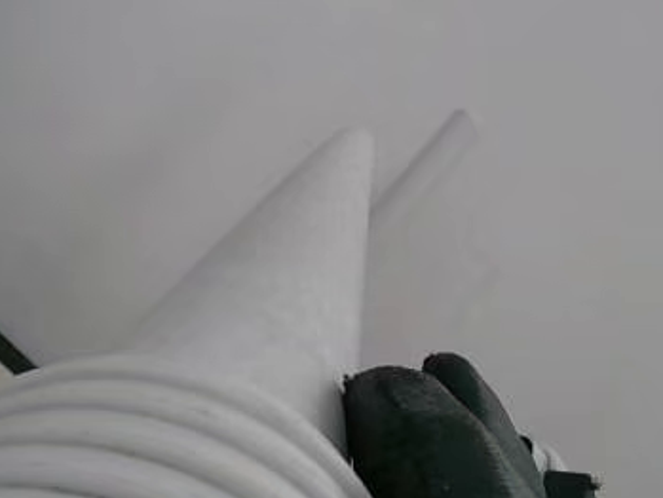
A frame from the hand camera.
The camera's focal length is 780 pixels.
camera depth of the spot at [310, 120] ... 62.5 cm
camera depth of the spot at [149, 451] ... 6.7 cm
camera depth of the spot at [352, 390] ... 9.2 cm
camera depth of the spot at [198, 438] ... 6.9 cm
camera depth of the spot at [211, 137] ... 62.8 cm
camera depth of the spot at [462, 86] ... 62.3 cm
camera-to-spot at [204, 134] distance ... 62.8 cm
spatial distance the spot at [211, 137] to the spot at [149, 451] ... 57.6 cm
